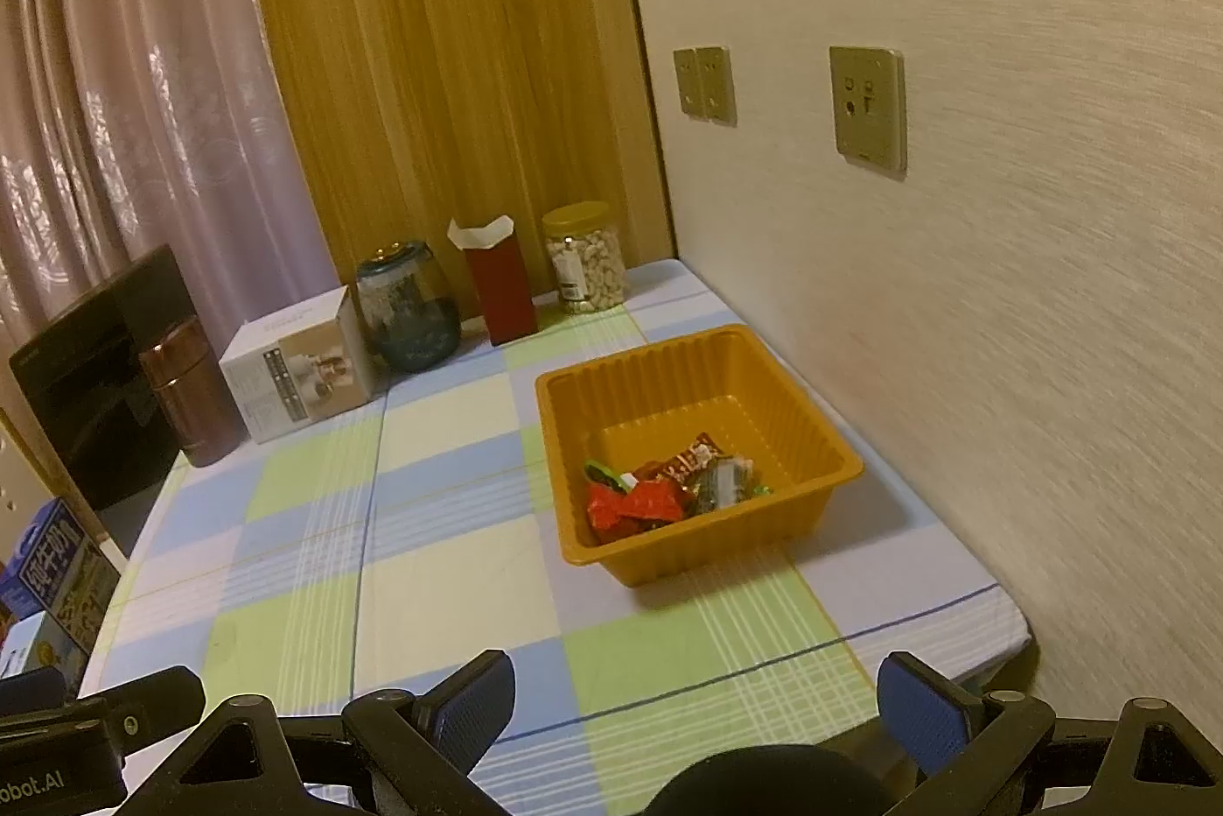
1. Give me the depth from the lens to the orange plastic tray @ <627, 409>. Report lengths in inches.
about 25.5 in
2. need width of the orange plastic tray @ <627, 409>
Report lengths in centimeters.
about 21.6 cm
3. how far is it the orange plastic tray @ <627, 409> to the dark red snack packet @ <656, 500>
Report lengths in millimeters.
about 197 mm
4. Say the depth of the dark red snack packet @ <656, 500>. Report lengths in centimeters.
about 47.7 cm
